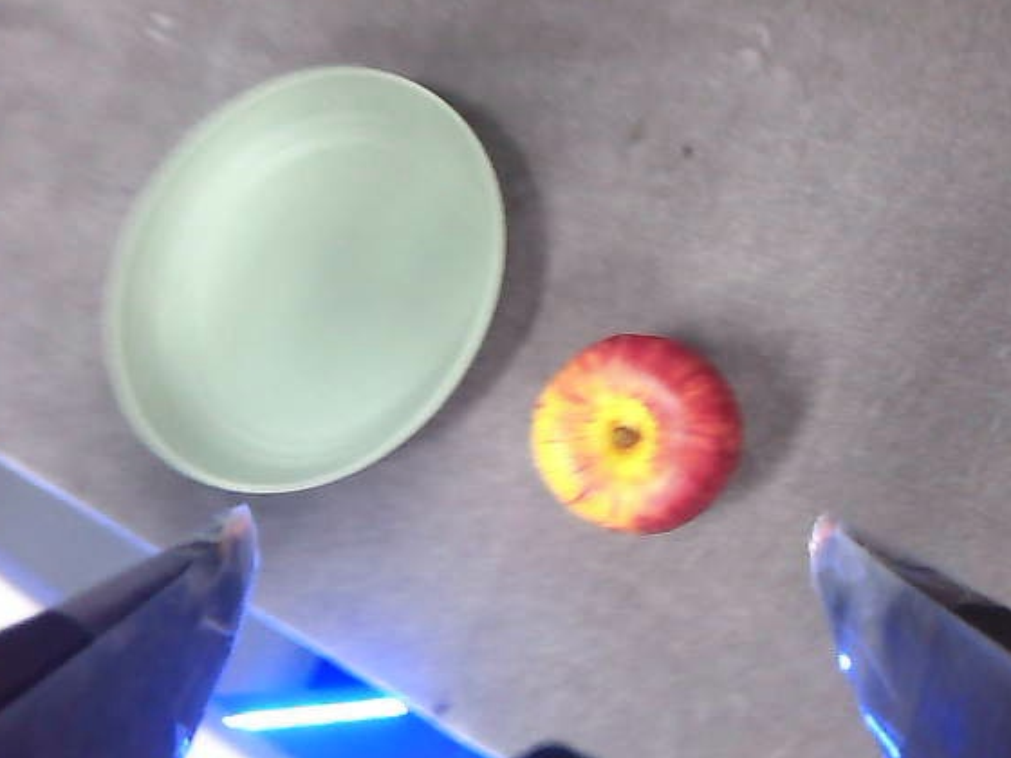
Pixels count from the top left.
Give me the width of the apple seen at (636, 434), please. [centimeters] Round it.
Something like 7 centimeters.
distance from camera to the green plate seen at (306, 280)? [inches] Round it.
15 inches from the camera.
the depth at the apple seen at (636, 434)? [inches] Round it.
That's 10 inches.
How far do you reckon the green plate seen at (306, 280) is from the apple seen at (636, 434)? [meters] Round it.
Close to 0.20 meters.
